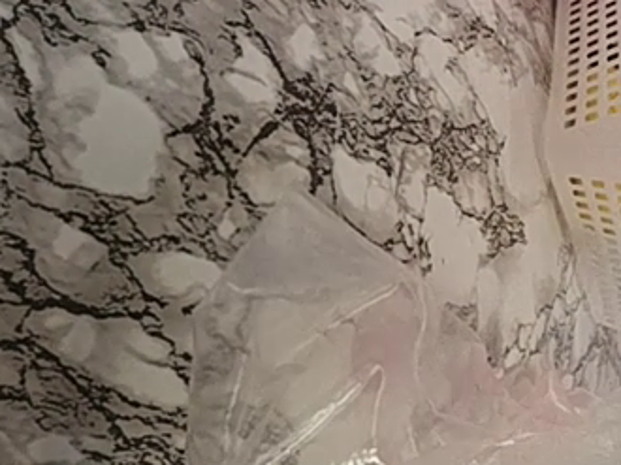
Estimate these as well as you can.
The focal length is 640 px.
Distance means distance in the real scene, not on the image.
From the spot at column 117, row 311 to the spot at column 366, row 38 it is 12 cm.
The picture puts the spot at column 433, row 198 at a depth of 23 cm.
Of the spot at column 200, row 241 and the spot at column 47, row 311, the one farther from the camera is the spot at column 200, row 241.
